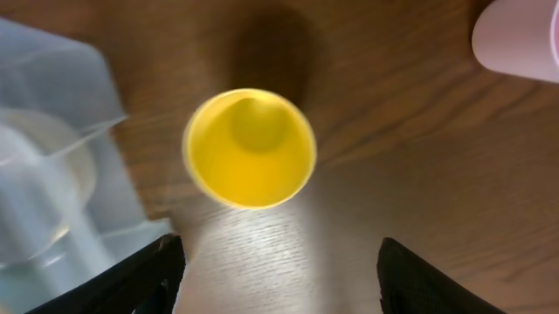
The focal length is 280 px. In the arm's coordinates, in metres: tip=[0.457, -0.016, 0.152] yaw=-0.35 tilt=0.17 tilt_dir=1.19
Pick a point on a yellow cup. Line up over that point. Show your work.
Yellow cup: pixel (249, 147)
Where the gripper would land: (276, 152)
Offset right in the picture ≈ -0.025 m
Offset up in the picture ≈ 0.001 m
Picture right, in the arm's axes = (cos(yaw), sin(yaw)) = (cos(-0.35), sin(-0.35)) = (0.939, -0.343)
Picture up, in the arm's axes = (-sin(yaw), cos(yaw)) = (0.343, 0.939)
Move = offset right · picture right + offset up · picture up = -0.025 · (0.939, -0.343) + 0.001 · (0.343, 0.939) = (-0.023, 0.010) m
Goal = tip + move = (0.457, -0.016) + (-0.023, 0.010) = (0.434, -0.006) m
Length of the move = √((-0.023)² + 0.010²) = 0.025 m
Lined up before moving (within 0.02 m)? 0.025 ≥ 0.02, so no
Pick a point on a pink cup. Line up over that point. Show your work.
Pink cup: pixel (520, 39)
Where the gripper would land: (276, 152)
Offset right in the picture ≈ 0.149 m
Offset up in the picture ≈ 0.084 m
Picture right, in the arm's axes = (cos(yaw), sin(yaw)) = (cos(-0.35), sin(-0.35)) = (0.939, -0.343)
Picture up, in the arm's axes = (-sin(yaw), cos(yaw)) = (0.343, 0.939)
Move = offset right · picture right + offset up · picture up = 0.149 · (0.939, -0.343) + 0.084 · (0.343, 0.939) = (0.169, 0.028) m
Goal = tip + move = (0.457, -0.016) + (0.169, 0.028) = (0.626, 0.012) m
Length of the move = √(0.169² + 0.028²) = 0.171 m
Lined up before moving (within 0.02 m)? 0.171 ≥ 0.02, so no
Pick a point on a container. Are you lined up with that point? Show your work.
Container: pixel (52, 105)
Where the gripper would land: (276, 152)
Offset right in the picture ≈ -0.192 m
Offset up in the picture ≈ 0.037 m
Picture right, in the arm's axes = (cos(yaw), sin(yaw)) = (cos(-0.35), sin(-0.35)) = (0.939, -0.343)
Picture up, in the arm's axes = (-sin(yaw), cos(yaw)) = (0.343, 0.939)
Move = offset right · picture right + offset up · picture up = -0.192 · (0.939, -0.343) + 0.037 · (0.343, 0.939) = (-0.168, 0.101) m
Goal = tip + move = (0.457, -0.016) + (-0.168, 0.101) = (0.289, 0.085) m
Length of the move = √((-0.168)² + 0.101²) = 0.196 m
Lined up (within 0.02 m)? 0.196 ≥ 0.02, so no
